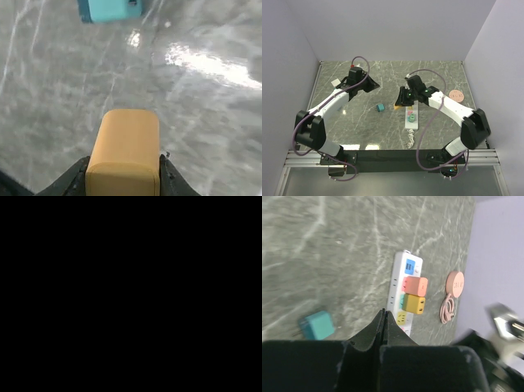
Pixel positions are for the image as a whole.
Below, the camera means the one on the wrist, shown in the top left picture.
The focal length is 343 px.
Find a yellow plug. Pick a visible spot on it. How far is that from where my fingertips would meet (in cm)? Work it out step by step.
Where the fingertips would meet: pixel (124, 165), depth ≈ 14.9 cm
Yellow plug: pixel (123, 144), depth ≈ 13.1 cm
Forward = object depth - fingertip depth = 13.1 - 14.9 = -1.8 cm
Right of the fingertips ≈ 0.0 cm
Down from the fingertips ≈ -1.0 cm
Straight-line distance = √(forward² + right² + down²) = √((-1.8)² + 0.0² + (-1.0)²) = 2.1 cm
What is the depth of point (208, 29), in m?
0.244
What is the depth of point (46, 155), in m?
0.400
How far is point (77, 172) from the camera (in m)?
0.122
